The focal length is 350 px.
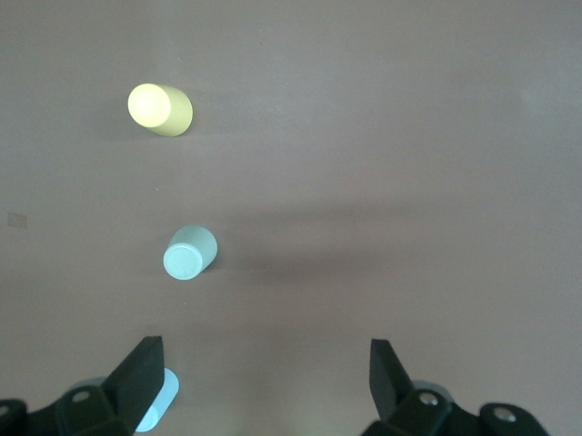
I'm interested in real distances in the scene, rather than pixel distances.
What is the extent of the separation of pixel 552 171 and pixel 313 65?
428 mm

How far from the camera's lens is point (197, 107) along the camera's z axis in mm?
545

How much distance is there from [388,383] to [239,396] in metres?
0.597

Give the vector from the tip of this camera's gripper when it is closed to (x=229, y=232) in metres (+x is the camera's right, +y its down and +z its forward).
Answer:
(-0.095, -0.039, 0.420)

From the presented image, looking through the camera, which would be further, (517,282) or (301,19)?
(517,282)

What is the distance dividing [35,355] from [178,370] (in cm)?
25.1

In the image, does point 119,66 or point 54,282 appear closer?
point 119,66

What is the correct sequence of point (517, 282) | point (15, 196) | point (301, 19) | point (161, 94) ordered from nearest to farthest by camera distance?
point (161, 94) → point (301, 19) → point (15, 196) → point (517, 282)

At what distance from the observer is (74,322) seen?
0.605 m

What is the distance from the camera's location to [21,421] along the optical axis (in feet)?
0.328

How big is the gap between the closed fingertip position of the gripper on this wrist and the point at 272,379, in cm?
52.0

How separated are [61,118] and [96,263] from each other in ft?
0.782

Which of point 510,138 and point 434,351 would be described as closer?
point 510,138

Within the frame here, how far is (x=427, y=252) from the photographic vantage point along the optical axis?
59.4 centimetres

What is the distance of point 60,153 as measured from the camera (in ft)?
1.811

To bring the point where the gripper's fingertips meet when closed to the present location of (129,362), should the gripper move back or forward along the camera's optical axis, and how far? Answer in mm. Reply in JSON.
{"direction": "back", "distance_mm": 38}

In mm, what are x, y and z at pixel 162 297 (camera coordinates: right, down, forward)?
(-224, 134, 601)

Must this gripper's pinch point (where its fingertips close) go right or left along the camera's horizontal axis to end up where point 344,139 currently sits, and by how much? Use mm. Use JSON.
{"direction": "right", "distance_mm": 91}

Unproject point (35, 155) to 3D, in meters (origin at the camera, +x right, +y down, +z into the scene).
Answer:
(-0.407, -0.101, 0.552)

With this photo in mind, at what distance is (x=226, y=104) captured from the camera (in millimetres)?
545

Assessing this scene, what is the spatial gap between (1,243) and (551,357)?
0.976 m

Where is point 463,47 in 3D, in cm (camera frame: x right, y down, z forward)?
(26.1, -26.4, 53.6)

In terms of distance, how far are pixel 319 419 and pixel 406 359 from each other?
19.5cm

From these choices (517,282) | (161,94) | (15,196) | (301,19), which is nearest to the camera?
(161,94)

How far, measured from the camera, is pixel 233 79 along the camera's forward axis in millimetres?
538

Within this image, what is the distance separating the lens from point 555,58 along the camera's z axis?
0.543 metres

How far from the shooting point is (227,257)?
59.1 cm
